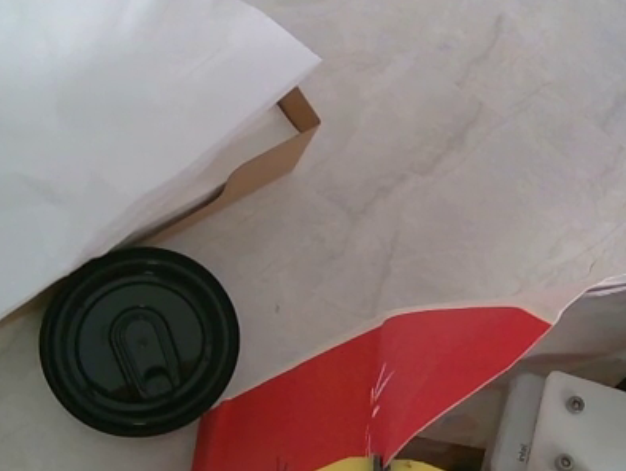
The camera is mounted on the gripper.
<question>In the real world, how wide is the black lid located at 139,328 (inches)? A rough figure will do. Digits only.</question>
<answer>4</answer>
